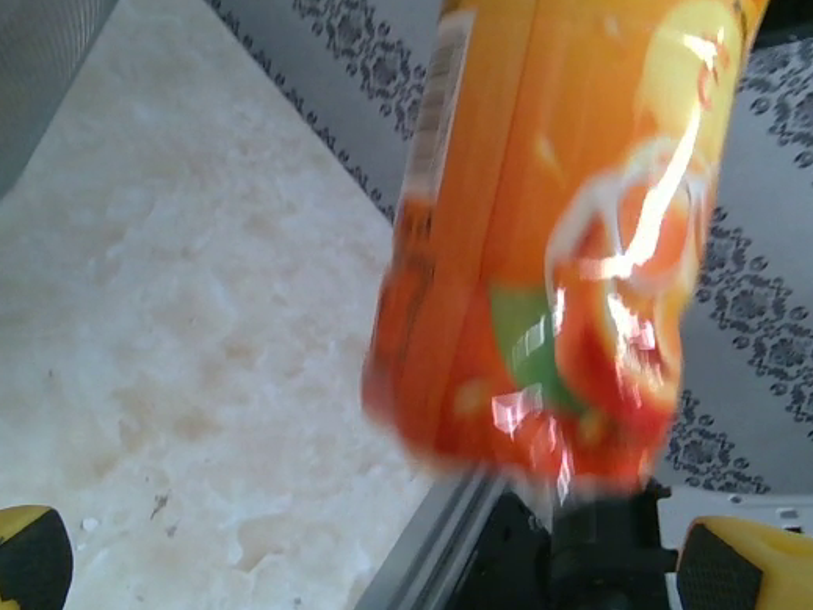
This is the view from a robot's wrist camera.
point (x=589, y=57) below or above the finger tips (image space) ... above
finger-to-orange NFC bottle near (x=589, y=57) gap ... 0.084 m
